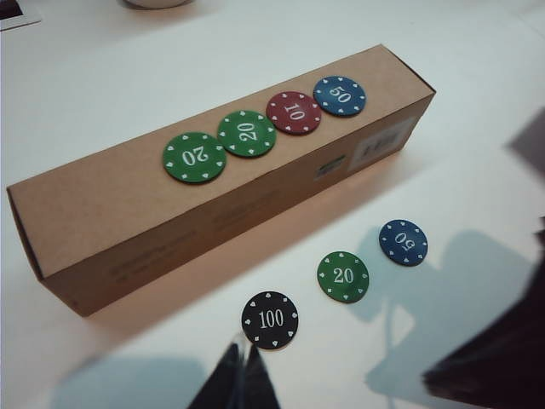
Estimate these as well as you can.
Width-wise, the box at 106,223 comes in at 88 millimeters.
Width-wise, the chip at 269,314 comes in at 38 millimeters.
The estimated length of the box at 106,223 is 289 millimeters.
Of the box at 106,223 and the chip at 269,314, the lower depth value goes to the box.
